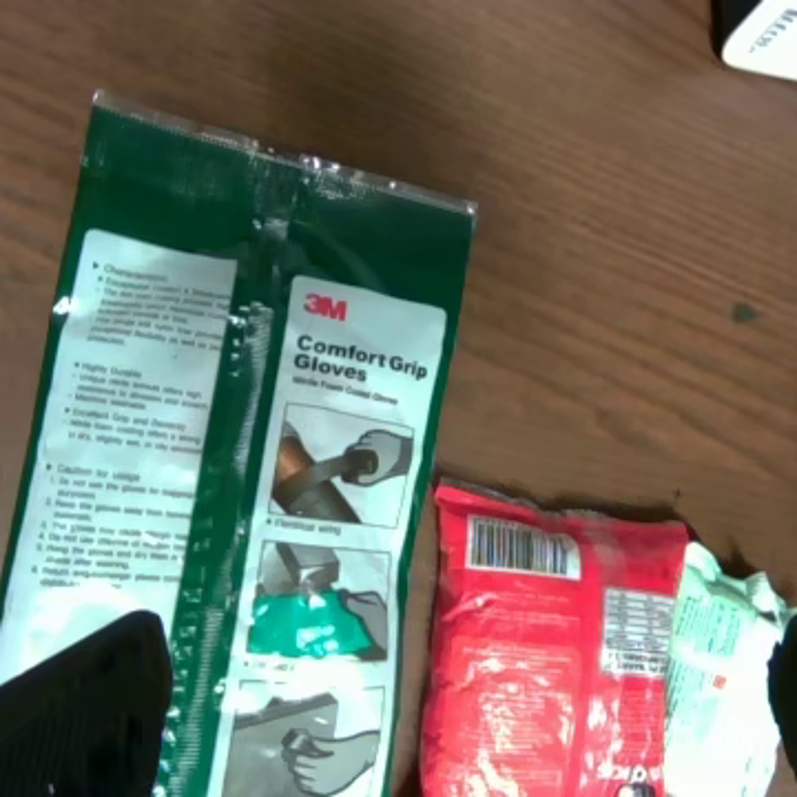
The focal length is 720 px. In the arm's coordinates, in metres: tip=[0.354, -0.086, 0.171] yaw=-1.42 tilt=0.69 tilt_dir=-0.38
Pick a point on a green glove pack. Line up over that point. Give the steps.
Green glove pack: pixel (262, 286)
Going straight down, the gripper lands at: (273, 554)
Gap right in the image ≈ -0.008 m
Gap up in the image ≈ 0.093 m
Image right, in the arm's axes = (cos(yaw), sin(yaw)) = (cos(-1.42), sin(-1.42)) = (0.150, -0.989)
Image up, in the arm's axes = (-sin(yaw), cos(yaw)) = (0.989, 0.150)
Move = gap right * image right + gap up * image up = -0.008 * (0.150, -0.989) + 0.093 * (0.989, 0.150) = (0.091, 0.022) m
New position = tip + move = (0.354, -0.086) + (0.091, 0.022) = (0.445, -0.064) m
Length of the move = sqrt(0.091^2 + 0.022^2) = 0.094 m
Already lined up (within 0.02 m)? 0.094 >= 0.02, so no
